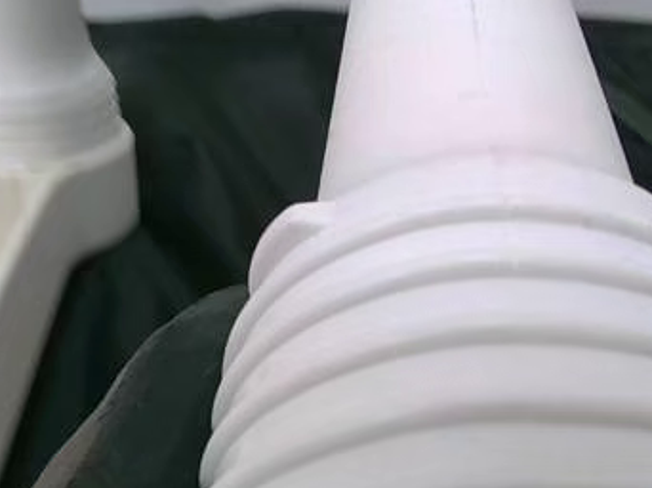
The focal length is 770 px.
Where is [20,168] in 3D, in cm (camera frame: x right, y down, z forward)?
(-10.6, -2.6, 27.7)

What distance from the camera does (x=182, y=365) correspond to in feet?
0.232

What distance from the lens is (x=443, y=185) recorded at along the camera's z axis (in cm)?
6.1

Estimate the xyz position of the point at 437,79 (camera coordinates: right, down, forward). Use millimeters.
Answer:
(11, -17, 77)

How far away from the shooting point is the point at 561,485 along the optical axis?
0.179ft

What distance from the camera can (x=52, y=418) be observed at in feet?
0.759

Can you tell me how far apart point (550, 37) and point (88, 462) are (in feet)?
0.203

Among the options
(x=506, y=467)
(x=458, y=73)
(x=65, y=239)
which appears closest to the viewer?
(x=506, y=467)

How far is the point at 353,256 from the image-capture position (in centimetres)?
6.1

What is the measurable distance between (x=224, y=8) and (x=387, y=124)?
1.366 ft

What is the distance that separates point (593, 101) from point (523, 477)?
0.042 m

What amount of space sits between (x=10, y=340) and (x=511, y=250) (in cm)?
20.3

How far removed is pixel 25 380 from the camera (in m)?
0.238

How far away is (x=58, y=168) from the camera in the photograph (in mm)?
280

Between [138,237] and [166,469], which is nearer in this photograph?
[166,469]

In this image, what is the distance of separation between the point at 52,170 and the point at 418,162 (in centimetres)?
23.6

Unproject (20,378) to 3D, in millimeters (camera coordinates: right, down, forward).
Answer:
(-88, 39, 233)

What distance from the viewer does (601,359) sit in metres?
0.057

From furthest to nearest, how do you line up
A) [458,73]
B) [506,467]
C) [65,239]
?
1. [65,239]
2. [458,73]
3. [506,467]

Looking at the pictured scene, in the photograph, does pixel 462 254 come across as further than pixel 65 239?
No

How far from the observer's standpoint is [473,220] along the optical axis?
59mm
